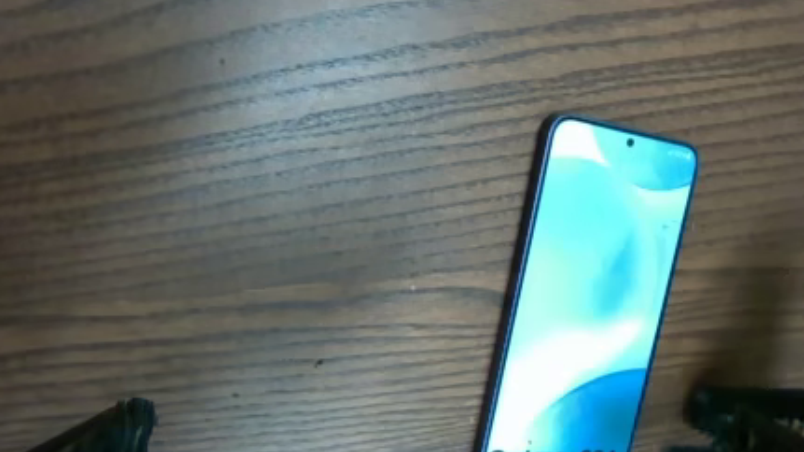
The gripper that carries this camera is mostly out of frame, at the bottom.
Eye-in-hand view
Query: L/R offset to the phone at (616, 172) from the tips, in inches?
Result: Around 2.7in right.
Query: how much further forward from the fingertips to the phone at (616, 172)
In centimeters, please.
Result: Estimated 16.0cm.
